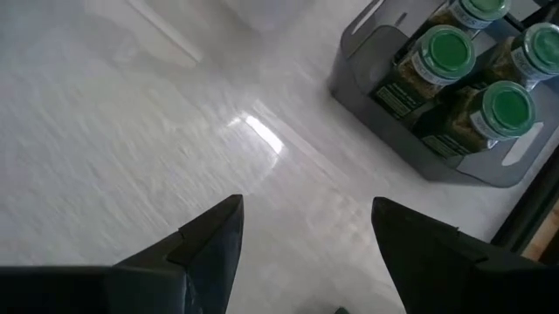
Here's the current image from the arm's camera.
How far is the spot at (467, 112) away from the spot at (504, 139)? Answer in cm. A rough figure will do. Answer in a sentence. It's about 3 centimetres.
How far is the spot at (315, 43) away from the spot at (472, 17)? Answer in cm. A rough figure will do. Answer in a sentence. It's about 16 centimetres.
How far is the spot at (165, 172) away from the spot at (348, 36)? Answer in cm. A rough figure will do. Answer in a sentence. It's about 22 centimetres.
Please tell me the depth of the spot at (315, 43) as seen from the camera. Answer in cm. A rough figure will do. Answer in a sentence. I'd estimate 33 centimetres.
